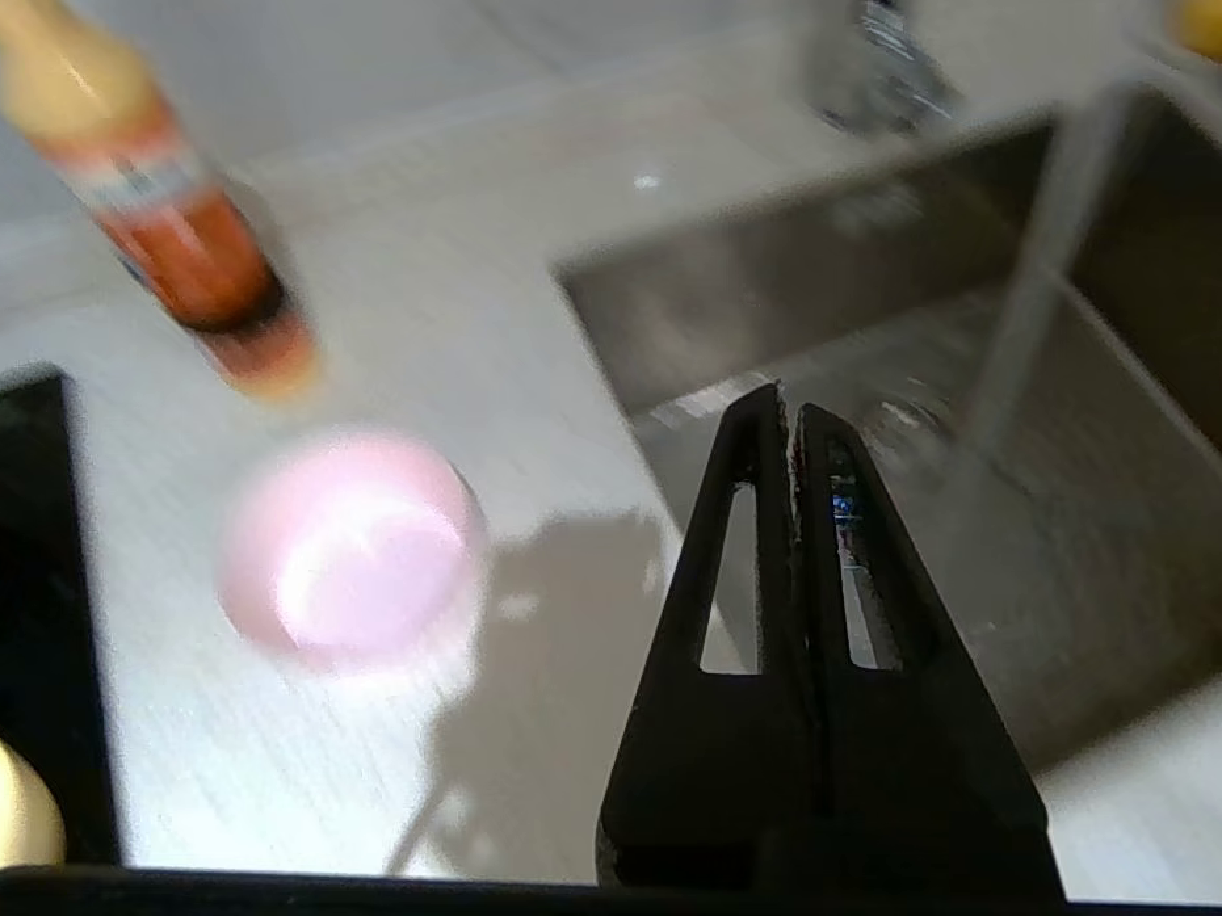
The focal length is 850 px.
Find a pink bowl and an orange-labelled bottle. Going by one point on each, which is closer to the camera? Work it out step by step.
Pink bowl: at (356, 524), depth ≈ 45.9 cm
Orange-labelled bottle: at (75, 91), depth ≈ 34.6 cm
Comparison: 34.6 < 45.9
Answer: orange-labelled bottle
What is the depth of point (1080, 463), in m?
0.736
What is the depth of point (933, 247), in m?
0.723
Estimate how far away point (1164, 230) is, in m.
0.732
